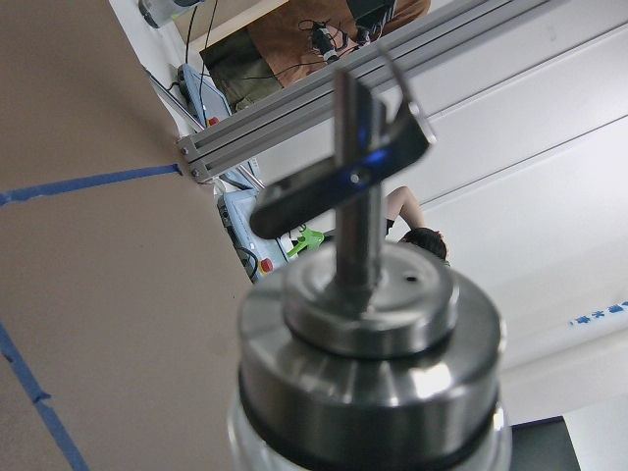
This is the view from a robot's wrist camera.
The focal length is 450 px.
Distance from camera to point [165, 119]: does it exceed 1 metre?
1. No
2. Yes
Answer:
1. No
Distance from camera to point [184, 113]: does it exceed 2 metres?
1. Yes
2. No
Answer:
2. No
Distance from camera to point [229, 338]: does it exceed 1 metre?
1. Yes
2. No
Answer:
2. No
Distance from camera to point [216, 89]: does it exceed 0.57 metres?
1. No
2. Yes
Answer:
2. Yes
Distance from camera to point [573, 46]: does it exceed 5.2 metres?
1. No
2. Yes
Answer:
1. No
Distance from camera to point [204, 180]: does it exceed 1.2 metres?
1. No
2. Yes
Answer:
1. No
